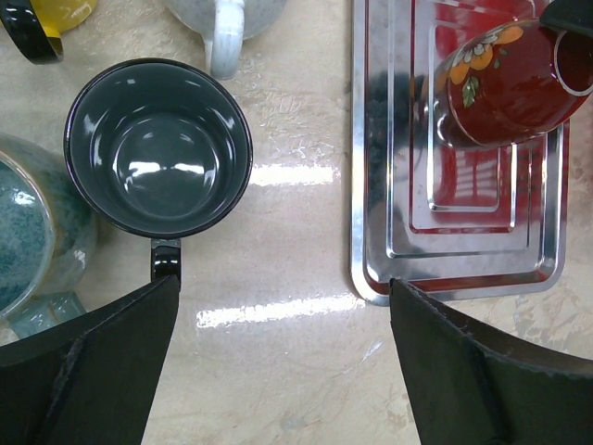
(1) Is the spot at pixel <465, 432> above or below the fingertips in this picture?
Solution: The spot at pixel <465, 432> appears below the fingertips in the picture.
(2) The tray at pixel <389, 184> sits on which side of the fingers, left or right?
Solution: Should be right.
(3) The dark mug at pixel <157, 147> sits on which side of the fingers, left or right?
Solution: Should be left.
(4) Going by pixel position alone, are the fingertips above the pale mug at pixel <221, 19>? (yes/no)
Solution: No.
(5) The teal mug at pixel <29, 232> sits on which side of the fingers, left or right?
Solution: Should be left.
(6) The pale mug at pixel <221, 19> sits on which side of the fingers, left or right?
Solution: Should be left.
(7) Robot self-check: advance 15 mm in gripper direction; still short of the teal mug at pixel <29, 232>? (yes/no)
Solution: yes
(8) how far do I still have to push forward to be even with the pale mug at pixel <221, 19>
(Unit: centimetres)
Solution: Close to 13.4 cm.
